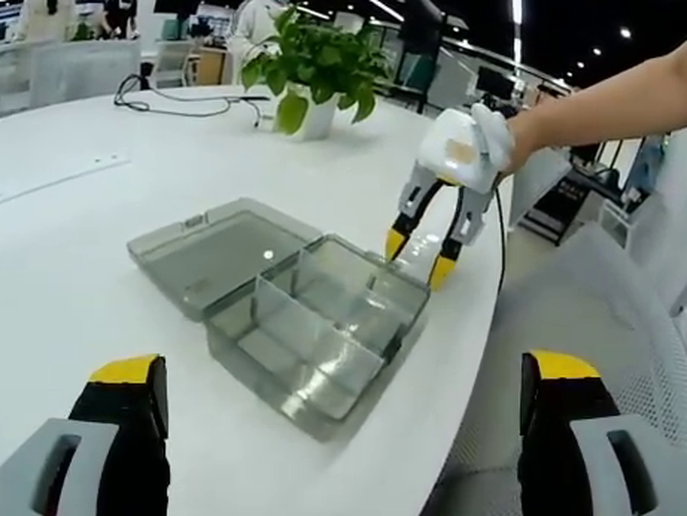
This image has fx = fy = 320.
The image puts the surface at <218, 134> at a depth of 58.9 cm.
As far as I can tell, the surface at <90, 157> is 38.5 cm from the camera.
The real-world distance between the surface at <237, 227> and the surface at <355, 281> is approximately 13.3 cm.
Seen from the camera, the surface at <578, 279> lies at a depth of 26.1 cm.
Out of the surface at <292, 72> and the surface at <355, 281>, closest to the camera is the surface at <355, 281>.
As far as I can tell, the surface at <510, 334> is 30.1 cm from the camera.
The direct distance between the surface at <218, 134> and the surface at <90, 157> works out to 28.1 cm.
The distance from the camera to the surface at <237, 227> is 31.3 cm.
